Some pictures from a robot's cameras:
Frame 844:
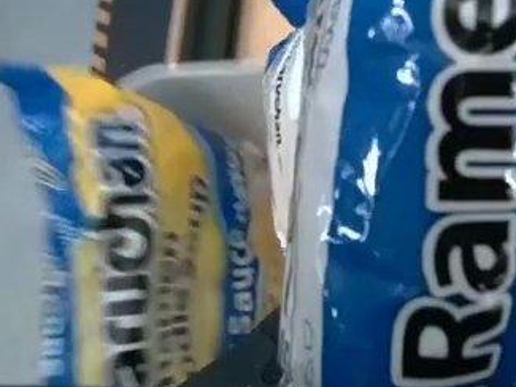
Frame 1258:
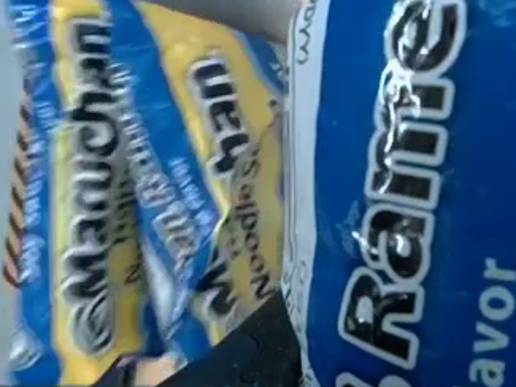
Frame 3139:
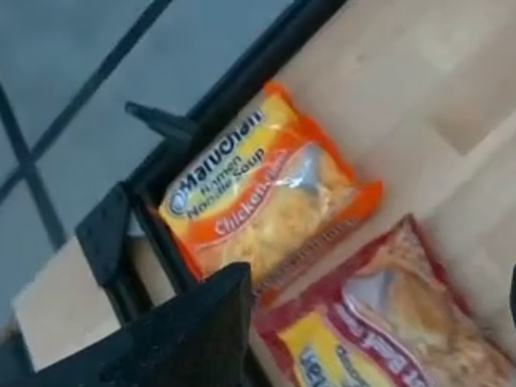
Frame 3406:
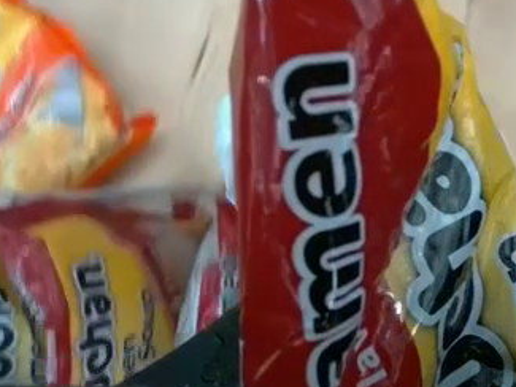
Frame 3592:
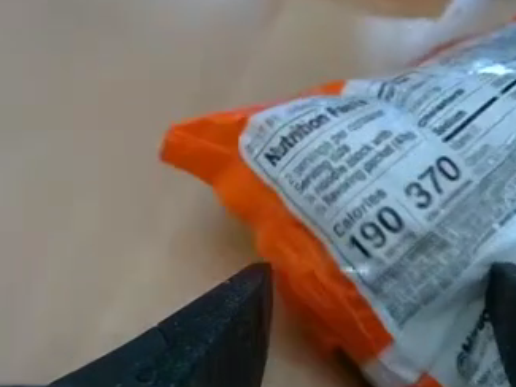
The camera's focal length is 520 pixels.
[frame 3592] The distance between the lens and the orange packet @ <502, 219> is 10 cm.
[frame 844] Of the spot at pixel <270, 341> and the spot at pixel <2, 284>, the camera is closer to the spot at pixel <270, 341>.
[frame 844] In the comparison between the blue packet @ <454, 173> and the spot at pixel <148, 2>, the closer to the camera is the blue packet @ <454, 173>.
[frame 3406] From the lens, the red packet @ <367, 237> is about 6 cm away.
